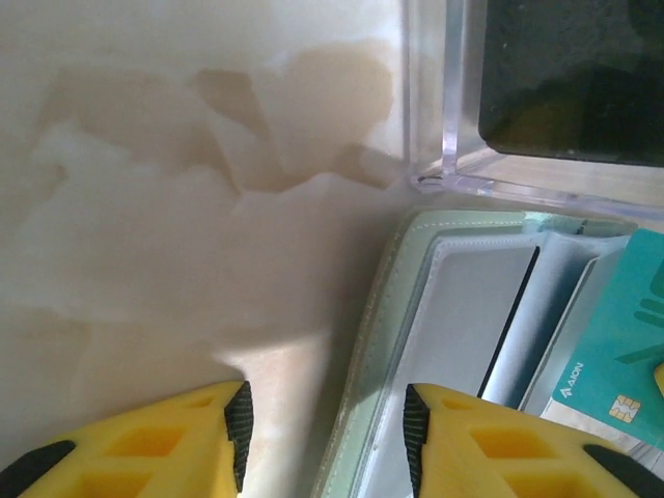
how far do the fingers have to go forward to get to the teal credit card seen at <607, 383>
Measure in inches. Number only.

2.6

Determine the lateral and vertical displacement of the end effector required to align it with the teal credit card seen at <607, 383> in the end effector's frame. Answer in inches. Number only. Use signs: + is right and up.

+4.8, -2.2

